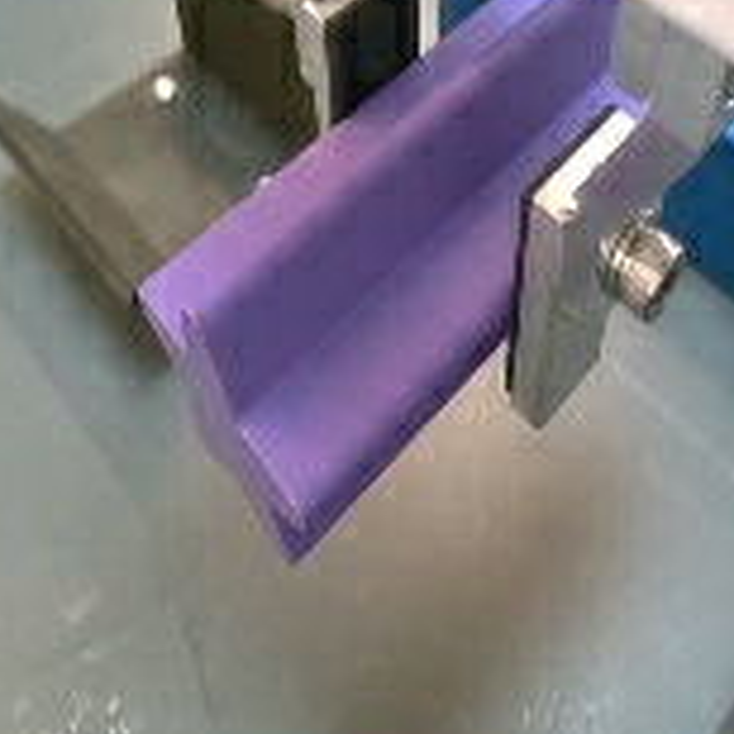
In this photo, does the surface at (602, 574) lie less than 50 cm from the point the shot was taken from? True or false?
True

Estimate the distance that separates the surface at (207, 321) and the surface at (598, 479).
approx 18.4 cm

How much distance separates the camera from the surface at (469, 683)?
22.4 cm from the camera.

